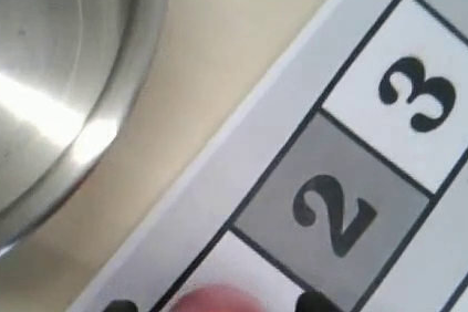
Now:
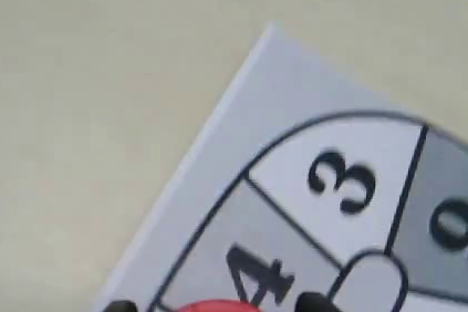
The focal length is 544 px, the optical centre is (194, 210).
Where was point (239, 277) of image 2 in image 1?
out of view
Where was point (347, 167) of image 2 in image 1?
out of view
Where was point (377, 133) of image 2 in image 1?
out of view
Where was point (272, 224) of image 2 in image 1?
out of view
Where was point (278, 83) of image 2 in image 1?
out of view
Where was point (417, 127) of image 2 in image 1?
out of view
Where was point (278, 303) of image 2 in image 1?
out of view
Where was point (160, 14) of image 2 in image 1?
out of view
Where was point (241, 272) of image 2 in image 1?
out of view
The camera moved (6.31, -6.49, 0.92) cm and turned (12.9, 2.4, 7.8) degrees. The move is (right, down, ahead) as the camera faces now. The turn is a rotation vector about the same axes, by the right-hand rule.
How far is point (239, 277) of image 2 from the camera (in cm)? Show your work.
In image 1: out of view, so can't triangulate
Depth by eye ≈ 17.9 cm
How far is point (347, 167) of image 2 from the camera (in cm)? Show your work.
In image 1: out of view, so can't triangulate
Depth by eye ≈ 18.9 cm
